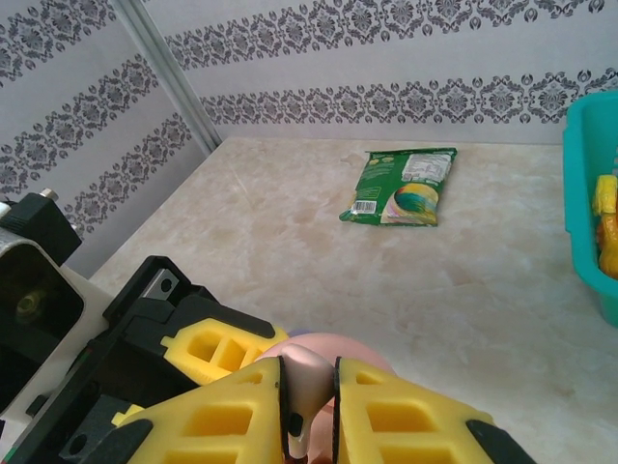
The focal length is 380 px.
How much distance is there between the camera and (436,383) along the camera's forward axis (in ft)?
1.185

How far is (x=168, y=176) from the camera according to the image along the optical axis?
2.801ft

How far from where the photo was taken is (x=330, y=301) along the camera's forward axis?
470mm

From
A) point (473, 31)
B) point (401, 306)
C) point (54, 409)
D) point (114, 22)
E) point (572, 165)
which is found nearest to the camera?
point (54, 409)

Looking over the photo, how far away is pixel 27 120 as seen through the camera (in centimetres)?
62.3

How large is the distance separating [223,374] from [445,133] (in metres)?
0.567

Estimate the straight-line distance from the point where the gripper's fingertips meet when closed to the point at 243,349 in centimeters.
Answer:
4.7

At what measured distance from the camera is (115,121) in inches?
29.06

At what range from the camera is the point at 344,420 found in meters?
0.064

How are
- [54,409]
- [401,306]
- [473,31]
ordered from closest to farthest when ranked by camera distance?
[54,409] → [401,306] → [473,31]

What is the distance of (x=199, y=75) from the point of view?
786mm

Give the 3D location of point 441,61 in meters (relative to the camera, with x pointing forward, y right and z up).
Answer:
(0.516, 0.181, 0.239)

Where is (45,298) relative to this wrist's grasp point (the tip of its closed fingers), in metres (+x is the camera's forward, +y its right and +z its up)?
(0.018, -0.078, 0.017)

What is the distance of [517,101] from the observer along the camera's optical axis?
503 mm

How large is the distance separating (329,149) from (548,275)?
1.405 ft

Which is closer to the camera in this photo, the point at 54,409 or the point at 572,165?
the point at 54,409

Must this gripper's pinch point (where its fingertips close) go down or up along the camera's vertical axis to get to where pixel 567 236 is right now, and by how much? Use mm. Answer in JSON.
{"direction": "up", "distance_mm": 35}

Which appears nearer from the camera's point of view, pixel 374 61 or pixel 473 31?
pixel 473 31

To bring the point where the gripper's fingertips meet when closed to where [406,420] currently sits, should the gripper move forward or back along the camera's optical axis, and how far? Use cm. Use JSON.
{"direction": "back", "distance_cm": 2.3}

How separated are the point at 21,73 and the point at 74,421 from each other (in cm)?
69.4

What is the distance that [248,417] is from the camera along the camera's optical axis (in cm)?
6.9

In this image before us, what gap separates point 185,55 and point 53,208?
2.479 ft

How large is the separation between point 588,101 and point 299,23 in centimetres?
40.5

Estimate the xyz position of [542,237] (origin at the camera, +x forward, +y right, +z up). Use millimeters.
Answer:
(429, 265, -1)

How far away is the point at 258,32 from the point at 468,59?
0.343 meters

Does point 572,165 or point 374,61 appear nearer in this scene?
point 572,165

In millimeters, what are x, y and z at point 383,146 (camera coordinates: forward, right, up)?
(654, 129, 154)
